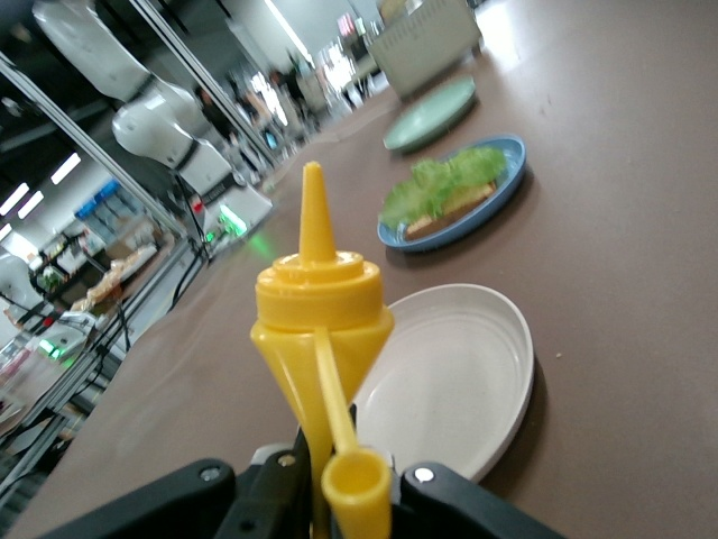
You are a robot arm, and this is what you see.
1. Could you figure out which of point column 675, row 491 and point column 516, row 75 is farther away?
point column 516, row 75
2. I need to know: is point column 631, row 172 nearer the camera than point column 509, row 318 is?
No.
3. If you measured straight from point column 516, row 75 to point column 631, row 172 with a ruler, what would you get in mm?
468
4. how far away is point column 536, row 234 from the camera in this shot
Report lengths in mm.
391
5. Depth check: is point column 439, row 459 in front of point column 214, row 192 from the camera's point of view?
Yes.
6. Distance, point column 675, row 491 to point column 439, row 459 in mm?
123
